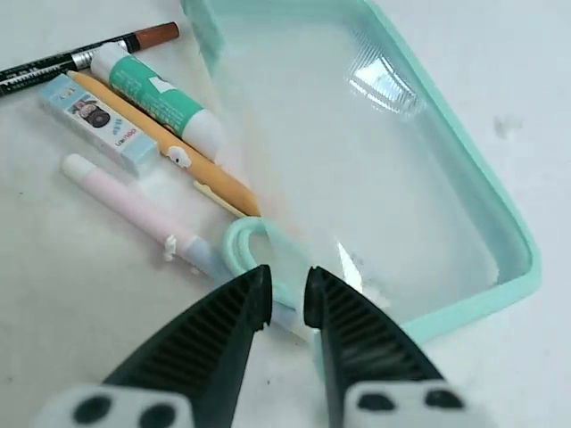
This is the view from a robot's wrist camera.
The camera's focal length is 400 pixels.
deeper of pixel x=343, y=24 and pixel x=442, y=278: pixel x=343, y=24
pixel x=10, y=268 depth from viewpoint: 17.1 cm
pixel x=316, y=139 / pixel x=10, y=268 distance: 15.8 cm
